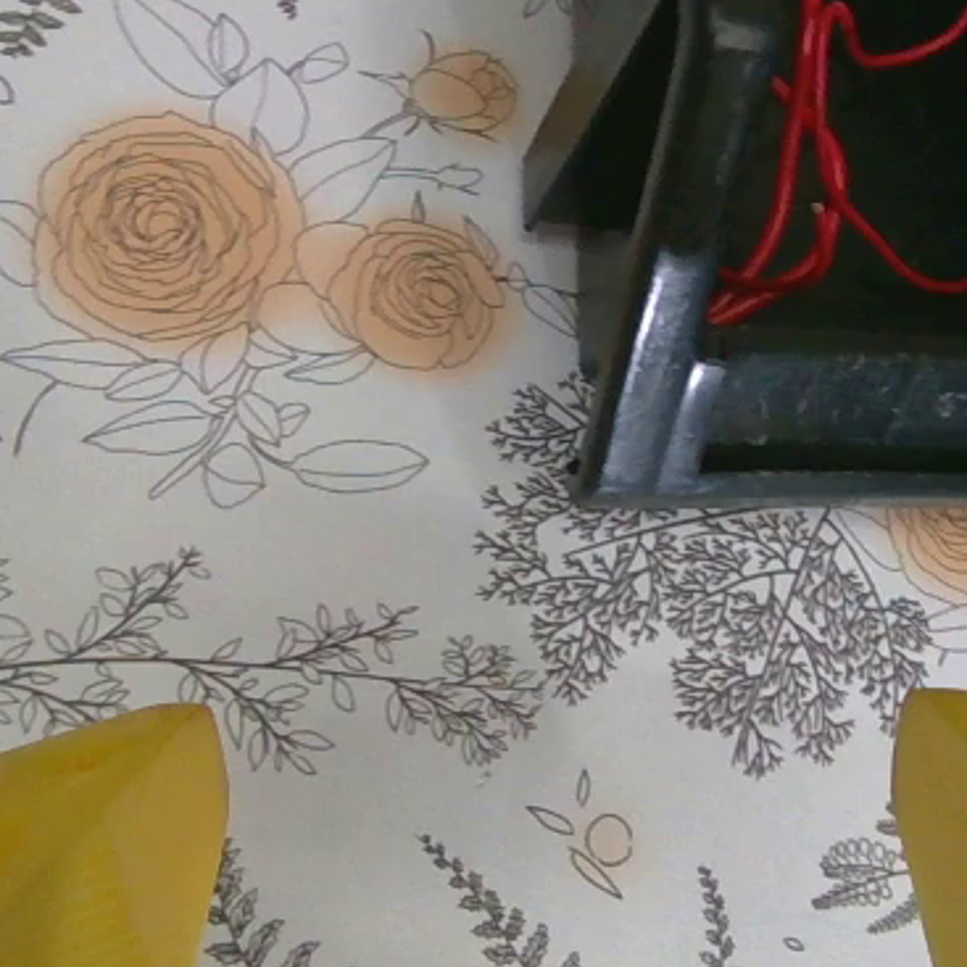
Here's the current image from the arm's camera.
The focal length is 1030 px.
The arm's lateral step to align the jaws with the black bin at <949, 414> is 0.06 m right.
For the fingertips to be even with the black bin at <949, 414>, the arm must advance 0.06 m.
